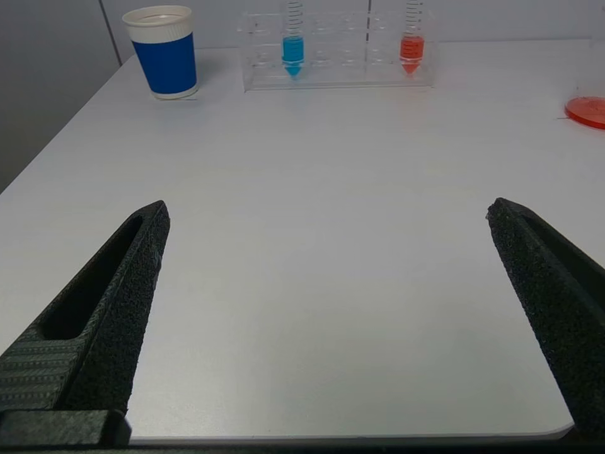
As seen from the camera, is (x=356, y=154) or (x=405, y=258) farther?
(x=356, y=154)

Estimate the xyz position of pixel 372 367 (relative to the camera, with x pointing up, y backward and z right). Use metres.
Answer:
(-0.081, -0.234, 0.041)

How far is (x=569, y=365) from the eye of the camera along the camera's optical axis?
8.5 centimetres

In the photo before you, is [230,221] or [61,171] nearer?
[230,221]

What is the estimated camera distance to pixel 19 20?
25.21 inches

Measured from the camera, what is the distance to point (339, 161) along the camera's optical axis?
38.9cm

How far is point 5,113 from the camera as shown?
774 mm

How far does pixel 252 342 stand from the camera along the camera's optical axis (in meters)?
0.249

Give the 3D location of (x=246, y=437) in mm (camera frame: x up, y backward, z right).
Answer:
(-108, -208, -29)

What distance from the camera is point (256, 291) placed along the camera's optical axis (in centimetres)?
27.7

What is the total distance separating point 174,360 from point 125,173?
216 millimetres

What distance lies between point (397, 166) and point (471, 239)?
4.14 inches

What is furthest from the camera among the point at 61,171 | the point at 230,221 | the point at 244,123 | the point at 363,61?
the point at 363,61

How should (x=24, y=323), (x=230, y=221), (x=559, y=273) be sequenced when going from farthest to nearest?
(x=230, y=221), (x=24, y=323), (x=559, y=273)

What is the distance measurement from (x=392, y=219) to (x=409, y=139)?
127mm

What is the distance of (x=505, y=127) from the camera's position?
0.429m

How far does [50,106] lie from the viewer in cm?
75.7

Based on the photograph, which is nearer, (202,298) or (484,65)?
(202,298)

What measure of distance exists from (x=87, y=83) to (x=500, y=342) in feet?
2.497

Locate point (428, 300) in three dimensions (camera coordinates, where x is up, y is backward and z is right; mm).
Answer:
(-48, -267, 83)

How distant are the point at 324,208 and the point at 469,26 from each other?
1.576 feet

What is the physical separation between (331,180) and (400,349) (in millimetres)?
173

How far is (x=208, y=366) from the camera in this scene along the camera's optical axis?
0.782ft
